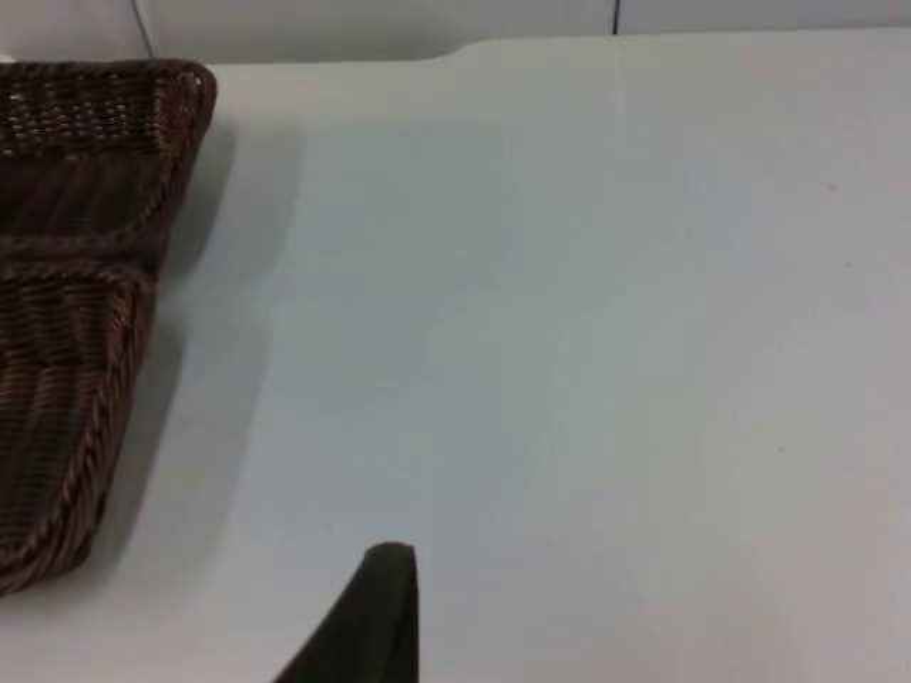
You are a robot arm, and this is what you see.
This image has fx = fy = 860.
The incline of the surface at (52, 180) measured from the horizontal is 1 deg.
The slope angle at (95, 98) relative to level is 71 deg.
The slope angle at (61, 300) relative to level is 68 deg.
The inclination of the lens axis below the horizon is 49 deg.
